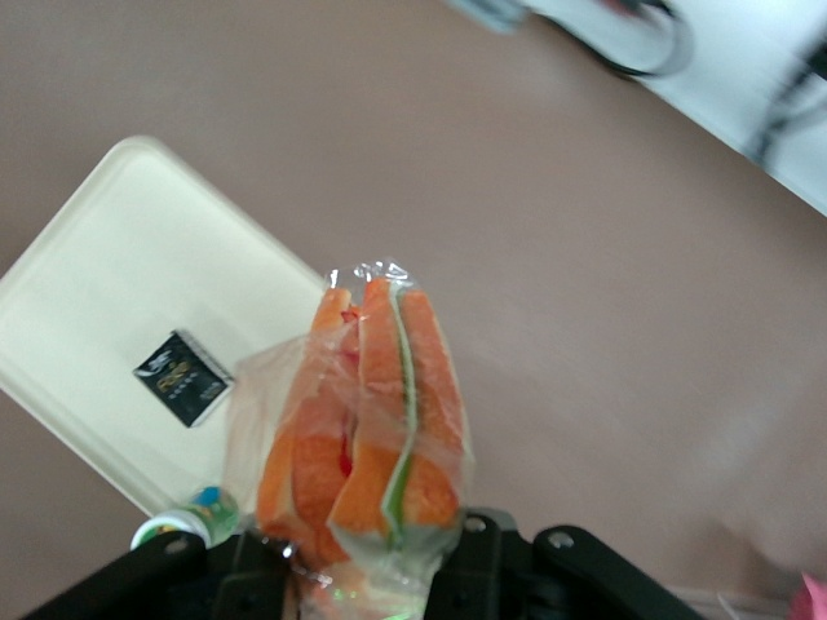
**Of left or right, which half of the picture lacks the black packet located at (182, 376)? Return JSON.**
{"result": "right"}

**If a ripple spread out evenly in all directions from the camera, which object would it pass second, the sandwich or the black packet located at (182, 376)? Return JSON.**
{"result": "the black packet"}

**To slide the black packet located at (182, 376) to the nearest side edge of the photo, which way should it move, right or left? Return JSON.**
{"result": "left"}

